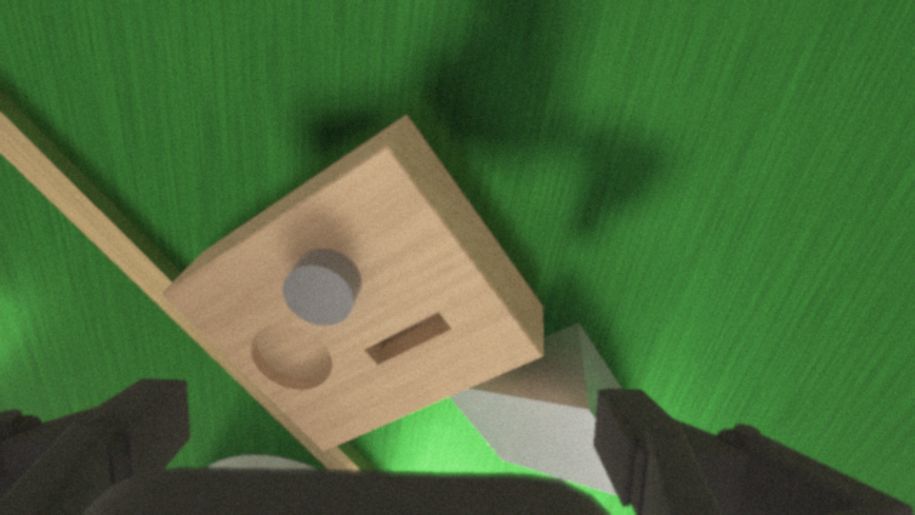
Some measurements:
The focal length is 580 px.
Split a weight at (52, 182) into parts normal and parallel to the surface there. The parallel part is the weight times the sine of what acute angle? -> around 0 degrees
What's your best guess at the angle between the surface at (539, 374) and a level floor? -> around 90 degrees
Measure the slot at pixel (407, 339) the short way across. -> around 0.006 m
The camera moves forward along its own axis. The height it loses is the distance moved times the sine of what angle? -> around 59 degrees
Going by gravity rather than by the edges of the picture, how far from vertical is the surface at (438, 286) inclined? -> around 90 degrees
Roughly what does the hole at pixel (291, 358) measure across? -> around 0.024 m
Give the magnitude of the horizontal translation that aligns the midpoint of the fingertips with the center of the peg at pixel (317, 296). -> around 0.028 m
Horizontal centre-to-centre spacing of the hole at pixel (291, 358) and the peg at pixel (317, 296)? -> around 0.032 m
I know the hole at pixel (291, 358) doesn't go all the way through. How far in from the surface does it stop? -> around 0.004 m
